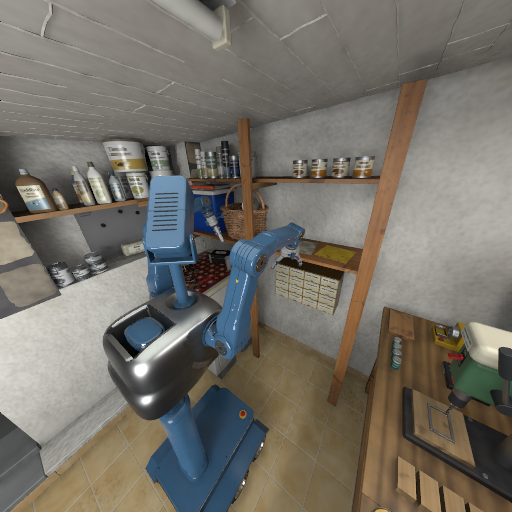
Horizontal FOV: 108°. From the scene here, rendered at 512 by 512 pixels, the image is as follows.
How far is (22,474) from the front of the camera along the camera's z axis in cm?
115.6

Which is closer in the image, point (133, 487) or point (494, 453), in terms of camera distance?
point (494, 453)

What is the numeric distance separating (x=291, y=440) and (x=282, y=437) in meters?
0.065

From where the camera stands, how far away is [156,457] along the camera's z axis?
3.689ft

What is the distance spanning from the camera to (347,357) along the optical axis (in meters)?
1.237

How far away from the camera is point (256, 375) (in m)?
1.744

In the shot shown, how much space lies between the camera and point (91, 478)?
1.196 meters

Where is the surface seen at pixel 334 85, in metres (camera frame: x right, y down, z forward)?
(0.342, -0.744, 0.804)

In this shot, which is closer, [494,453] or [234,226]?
[494,453]

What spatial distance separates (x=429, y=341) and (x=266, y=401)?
1265mm

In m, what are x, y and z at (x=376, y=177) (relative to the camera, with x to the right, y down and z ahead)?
(0.631, -0.411, 0.965)

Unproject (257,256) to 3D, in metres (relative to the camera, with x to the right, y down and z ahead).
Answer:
(0.004, 0.001, 0.515)

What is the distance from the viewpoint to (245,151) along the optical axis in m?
1.093

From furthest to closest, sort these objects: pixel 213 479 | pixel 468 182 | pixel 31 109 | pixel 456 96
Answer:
1. pixel 213 479
2. pixel 468 182
3. pixel 456 96
4. pixel 31 109

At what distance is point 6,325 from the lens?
1.023m

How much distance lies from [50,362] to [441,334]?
7.848 feet

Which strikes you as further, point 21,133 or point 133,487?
point 133,487

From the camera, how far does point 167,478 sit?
3.284 ft

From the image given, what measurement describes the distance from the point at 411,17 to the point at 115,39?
0.727m

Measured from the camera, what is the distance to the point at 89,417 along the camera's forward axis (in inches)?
55.53

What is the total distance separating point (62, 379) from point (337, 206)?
7.371 feet

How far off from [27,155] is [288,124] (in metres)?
1.613

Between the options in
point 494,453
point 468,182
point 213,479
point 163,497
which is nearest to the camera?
point 494,453
